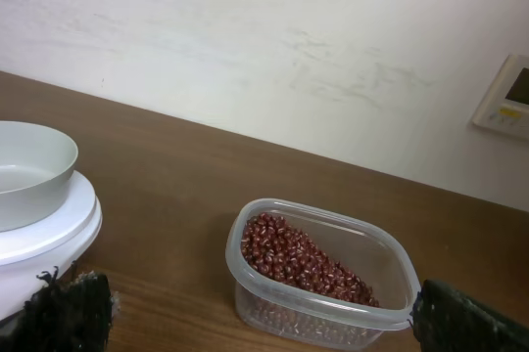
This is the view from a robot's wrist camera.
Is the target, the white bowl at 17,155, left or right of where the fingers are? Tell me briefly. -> Hmm, left.
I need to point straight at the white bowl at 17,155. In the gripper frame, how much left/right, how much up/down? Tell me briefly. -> Go 9.7 inches to the left and 1.6 inches down.
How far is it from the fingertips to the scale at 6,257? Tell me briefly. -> The fingertips are 9.5 inches from the scale at 6,257.
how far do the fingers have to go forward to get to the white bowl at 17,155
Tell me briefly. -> Estimated 8.4 inches.
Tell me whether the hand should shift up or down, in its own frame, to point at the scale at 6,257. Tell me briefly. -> Move down.
